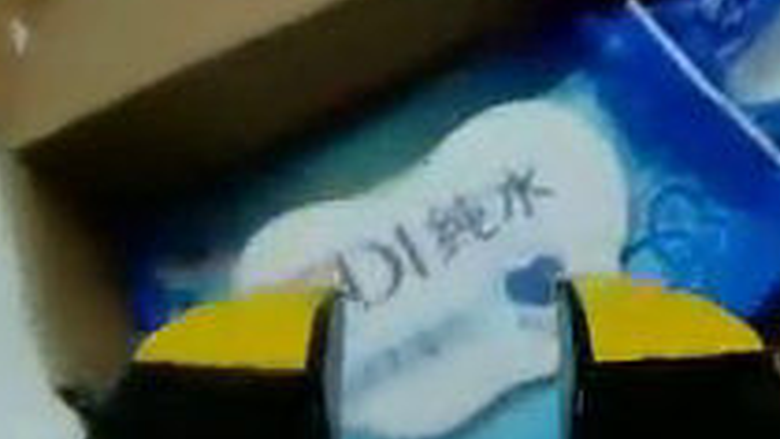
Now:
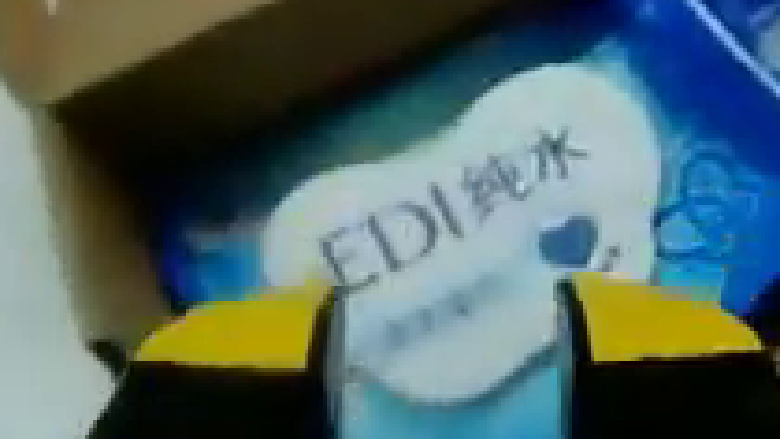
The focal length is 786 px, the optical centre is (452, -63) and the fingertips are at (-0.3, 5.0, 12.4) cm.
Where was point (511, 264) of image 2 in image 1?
[477, 304]
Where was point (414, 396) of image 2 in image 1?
[380, 433]
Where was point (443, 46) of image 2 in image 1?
[414, 81]
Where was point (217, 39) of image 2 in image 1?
[188, 77]
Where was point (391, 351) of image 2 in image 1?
[361, 389]
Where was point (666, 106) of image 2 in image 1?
[634, 141]
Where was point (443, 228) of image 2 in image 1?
[409, 268]
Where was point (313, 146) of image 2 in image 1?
[285, 183]
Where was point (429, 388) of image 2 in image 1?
[395, 426]
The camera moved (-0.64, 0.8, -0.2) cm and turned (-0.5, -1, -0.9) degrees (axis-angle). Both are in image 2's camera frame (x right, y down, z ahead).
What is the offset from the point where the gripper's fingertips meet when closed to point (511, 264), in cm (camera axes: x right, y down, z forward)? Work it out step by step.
In image 1: (477, 304)
Lens distortion: too large to triangulate
Depth by eye ≈ 18.5 cm
Right of the camera ≈ 1.5 cm
Down from the camera ≈ 8.2 cm
Offset = (right, down, depth) - fingertips = (1.5, 8.2, 18.5) - (-0.3, 5.0, 12.4) = (1.8, 3.2, 6.1) cm
Would closing now pinch that exact spot? no
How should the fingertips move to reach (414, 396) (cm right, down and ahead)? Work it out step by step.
In image 1: (380, 433)
Lens distortion: too large to triangulate
Depth by eye ≈ 16.9 cm
Right of the camera ≈ -1.0 cm
Down from the camera ≈ 11.2 cm
Offset = (right, down, depth) - fingertips = (-1.0, 11.2, 16.9) - (-0.3, 5.0, 12.4) = (-0.7, 6.2, 4.5) cm
Would closing now pinch that exact spot? no
